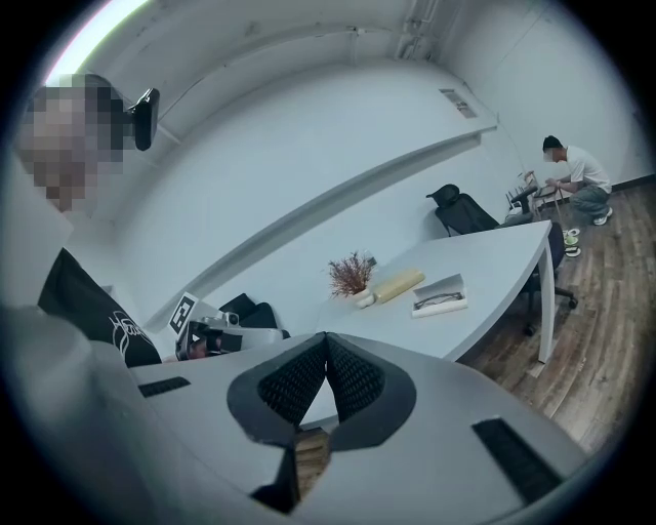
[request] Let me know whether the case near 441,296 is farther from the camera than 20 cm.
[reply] Yes
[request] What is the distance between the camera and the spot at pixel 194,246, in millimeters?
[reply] 1098
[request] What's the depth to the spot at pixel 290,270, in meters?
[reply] 1.242
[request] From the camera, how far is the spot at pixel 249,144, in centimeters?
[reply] 110.1
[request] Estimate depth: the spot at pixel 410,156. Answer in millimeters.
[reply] 1194
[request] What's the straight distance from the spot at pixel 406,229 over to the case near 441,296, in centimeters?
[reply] 101.1
